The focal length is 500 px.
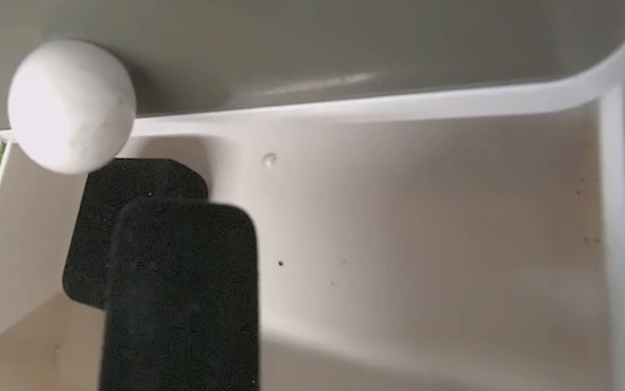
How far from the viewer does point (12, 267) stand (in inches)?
7.09

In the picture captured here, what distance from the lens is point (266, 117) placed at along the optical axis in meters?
0.123

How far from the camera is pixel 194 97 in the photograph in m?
0.115

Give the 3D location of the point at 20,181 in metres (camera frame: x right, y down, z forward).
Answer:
(-0.116, -0.004, 0.178)

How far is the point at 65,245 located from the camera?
19.7 cm

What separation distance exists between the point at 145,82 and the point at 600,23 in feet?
0.273

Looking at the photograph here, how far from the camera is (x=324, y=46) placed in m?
0.093

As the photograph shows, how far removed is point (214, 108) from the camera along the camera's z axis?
119mm

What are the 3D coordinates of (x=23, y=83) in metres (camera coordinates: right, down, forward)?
(-0.059, -0.021, 0.090)

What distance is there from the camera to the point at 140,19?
0.288 feet

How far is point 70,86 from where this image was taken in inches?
3.53

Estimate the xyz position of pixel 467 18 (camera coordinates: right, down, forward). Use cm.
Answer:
(2.2, -2.6, 8.4)

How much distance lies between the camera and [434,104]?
0.108m
